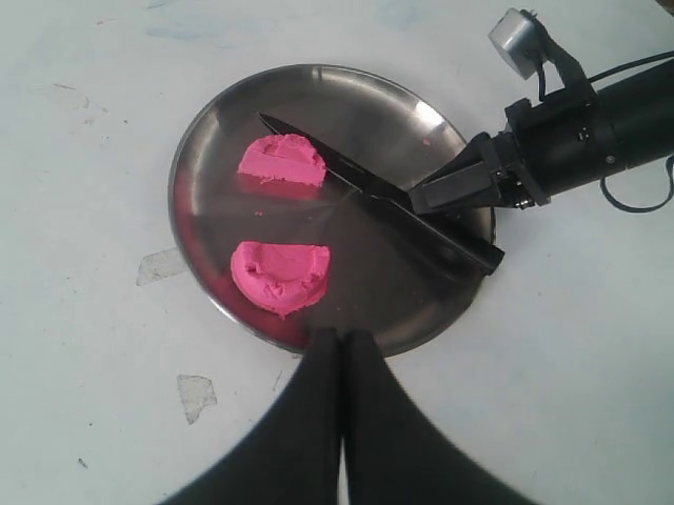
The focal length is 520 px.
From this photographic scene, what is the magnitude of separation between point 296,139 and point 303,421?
34.1 centimetres

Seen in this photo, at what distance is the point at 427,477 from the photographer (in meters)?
0.06

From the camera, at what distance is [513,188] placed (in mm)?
343

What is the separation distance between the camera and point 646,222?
48.8 centimetres

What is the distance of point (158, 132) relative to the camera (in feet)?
1.38

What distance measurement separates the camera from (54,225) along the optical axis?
36.9cm

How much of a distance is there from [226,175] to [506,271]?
0.24 metres

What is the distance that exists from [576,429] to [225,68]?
1.333 ft

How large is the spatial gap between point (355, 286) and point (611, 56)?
16.82 inches

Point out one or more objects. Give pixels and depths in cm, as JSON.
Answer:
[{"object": "plate", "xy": [399, 305], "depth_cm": 39.4}]

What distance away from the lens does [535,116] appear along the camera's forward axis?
0.32 meters

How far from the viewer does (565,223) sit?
468 mm

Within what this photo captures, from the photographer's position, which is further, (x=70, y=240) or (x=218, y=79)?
(x=218, y=79)

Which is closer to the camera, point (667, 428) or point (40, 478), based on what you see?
point (40, 478)

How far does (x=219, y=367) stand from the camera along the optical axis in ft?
1.15

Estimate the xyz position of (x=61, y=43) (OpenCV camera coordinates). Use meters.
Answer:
(-0.230, -0.156, 0.439)

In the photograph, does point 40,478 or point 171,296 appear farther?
point 171,296

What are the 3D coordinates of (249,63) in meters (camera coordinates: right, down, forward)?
(-0.079, -0.150, 0.472)
